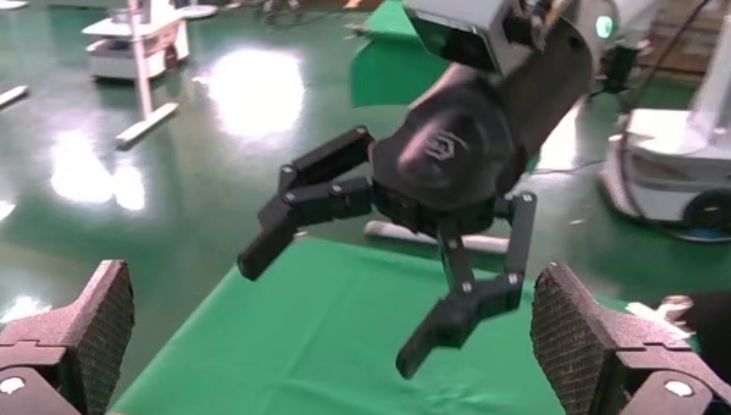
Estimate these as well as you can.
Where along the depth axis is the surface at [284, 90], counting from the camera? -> 3.86m
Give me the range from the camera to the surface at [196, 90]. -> 3.81m
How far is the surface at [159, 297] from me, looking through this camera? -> 2.07m
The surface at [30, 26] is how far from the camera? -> 4.95m
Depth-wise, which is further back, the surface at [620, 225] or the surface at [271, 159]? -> the surface at [271, 159]
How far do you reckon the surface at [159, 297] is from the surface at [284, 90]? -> 2.07m
